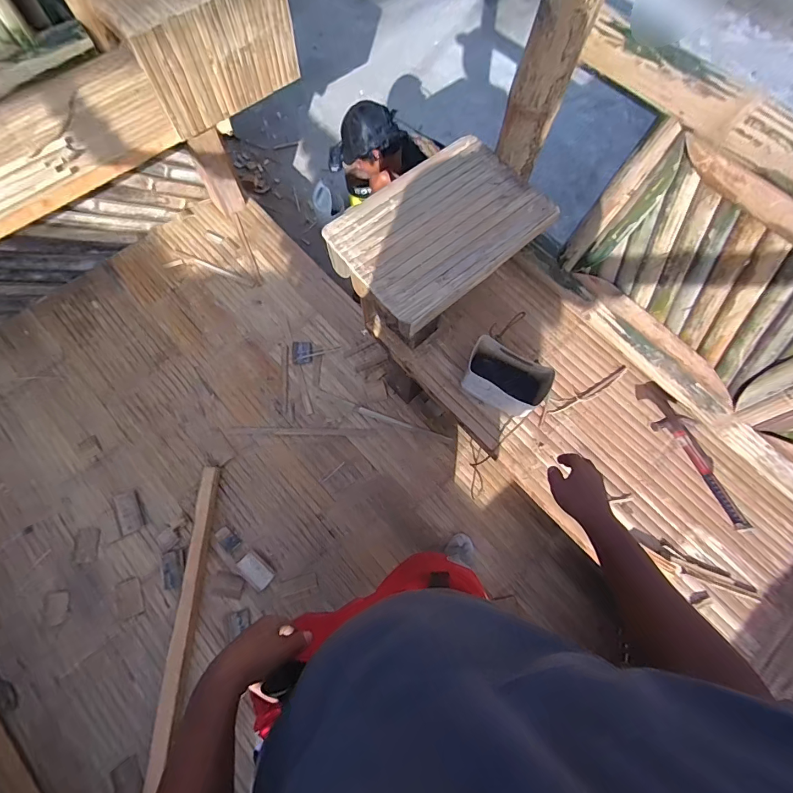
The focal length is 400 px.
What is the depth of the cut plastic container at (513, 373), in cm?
98.5
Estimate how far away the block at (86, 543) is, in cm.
132.5
